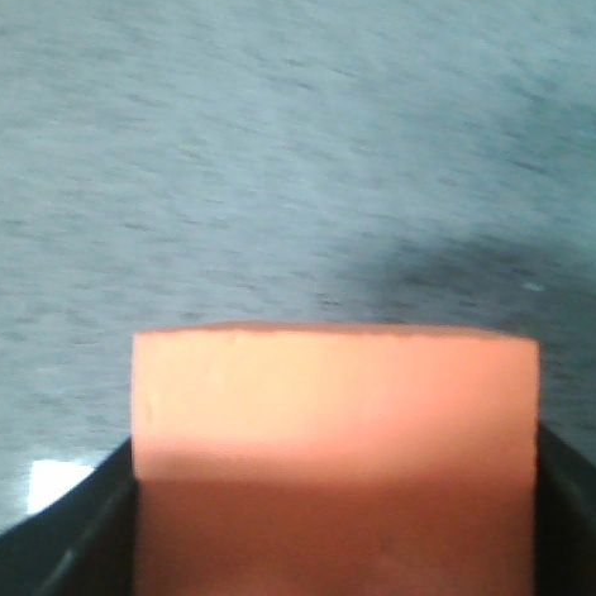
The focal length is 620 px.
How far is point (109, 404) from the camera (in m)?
0.214
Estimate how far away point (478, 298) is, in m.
0.208
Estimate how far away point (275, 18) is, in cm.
22.5
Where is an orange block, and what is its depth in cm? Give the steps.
Pixel: (316, 459)
Endpoints: (134, 459), (534, 459)
Span in pixels = 534 - 134 = 400 px
Physical span ~ 5.6 cm
Depth = focal length * physical span / span in pixels = 620 * 5.6 / 400 = 8.7 cm
